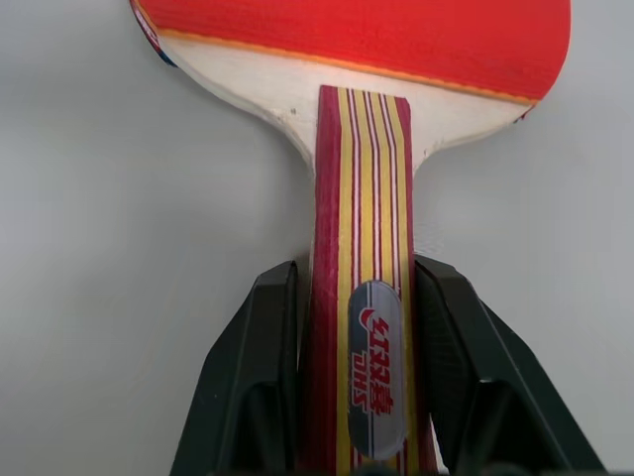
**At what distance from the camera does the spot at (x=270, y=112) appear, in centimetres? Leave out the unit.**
9.6

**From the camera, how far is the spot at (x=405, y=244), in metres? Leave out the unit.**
0.084

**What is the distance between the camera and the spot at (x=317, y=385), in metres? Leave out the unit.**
0.074

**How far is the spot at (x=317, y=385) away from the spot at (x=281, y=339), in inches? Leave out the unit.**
0.6

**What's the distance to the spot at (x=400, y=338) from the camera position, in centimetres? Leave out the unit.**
7.6

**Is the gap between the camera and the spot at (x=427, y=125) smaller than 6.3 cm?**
nope

